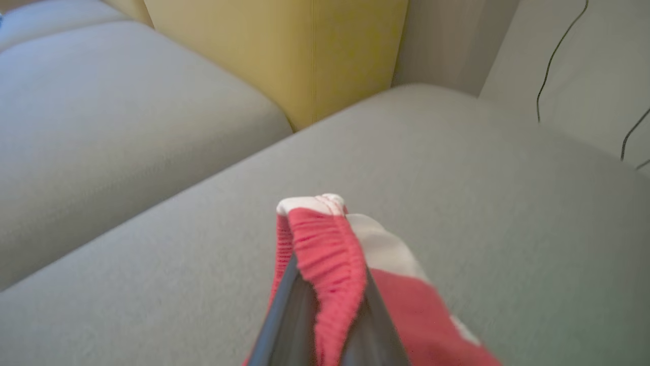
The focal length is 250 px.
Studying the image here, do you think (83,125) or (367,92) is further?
(367,92)

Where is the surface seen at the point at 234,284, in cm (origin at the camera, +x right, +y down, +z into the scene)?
(-7.6, 7.7, 20.8)

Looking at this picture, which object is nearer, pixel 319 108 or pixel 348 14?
pixel 348 14

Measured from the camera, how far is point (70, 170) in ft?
1.17

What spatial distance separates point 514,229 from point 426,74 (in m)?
0.50

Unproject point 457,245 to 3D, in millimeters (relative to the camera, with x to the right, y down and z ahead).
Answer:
(128, 50, 239)

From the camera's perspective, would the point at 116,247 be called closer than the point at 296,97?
Yes

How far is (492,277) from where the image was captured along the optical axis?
0.22m

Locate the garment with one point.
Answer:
(325,244)

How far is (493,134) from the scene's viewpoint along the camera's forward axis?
377 mm

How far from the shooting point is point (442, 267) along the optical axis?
0.22 meters

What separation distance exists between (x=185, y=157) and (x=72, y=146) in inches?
6.58

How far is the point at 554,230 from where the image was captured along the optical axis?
0.852 feet

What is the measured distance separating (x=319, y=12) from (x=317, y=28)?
2.4cm

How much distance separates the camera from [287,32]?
45.4cm

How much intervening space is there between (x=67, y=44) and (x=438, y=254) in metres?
1.15

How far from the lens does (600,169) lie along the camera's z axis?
338 mm

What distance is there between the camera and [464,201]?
27.7 centimetres
